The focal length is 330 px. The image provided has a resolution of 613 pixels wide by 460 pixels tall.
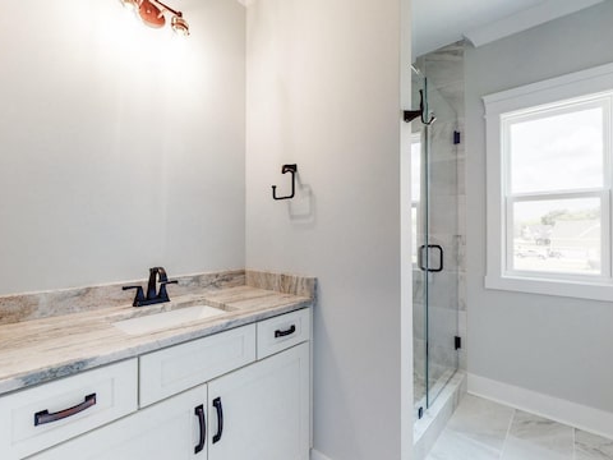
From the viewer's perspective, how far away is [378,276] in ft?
5.15

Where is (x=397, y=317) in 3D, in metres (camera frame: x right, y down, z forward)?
(0.41, 0.40, 1.51)

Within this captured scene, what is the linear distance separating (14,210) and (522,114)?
3060mm

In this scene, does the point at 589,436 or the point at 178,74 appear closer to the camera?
the point at 178,74

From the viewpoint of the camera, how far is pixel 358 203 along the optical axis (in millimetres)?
1630

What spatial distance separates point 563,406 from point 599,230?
3.86 ft

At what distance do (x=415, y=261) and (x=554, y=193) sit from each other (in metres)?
1.08

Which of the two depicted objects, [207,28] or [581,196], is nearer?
[207,28]

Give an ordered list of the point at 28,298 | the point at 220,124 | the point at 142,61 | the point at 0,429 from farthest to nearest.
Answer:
1. the point at 220,124
2. the point at 142,61
3. the point at 28,298
4. the point at 0,429

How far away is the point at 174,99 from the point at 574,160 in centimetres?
259

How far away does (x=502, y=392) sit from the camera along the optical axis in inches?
97.5

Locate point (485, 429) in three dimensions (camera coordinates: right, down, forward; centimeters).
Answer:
(113, 127, 215)

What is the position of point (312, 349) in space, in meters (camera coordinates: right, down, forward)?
(0.03, 0.64, 1.77)

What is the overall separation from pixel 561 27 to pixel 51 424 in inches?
132

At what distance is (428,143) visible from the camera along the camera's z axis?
2457mm

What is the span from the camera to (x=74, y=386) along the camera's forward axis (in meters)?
0.93

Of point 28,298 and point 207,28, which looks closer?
point 28,298

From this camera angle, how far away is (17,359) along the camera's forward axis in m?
0.92

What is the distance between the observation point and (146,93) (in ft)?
5.42

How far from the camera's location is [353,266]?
1.65 meters

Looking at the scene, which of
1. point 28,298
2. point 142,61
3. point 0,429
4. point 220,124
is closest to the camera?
point 0,429

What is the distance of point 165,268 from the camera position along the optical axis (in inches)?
68.5

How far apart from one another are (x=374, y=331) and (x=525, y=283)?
148 cm
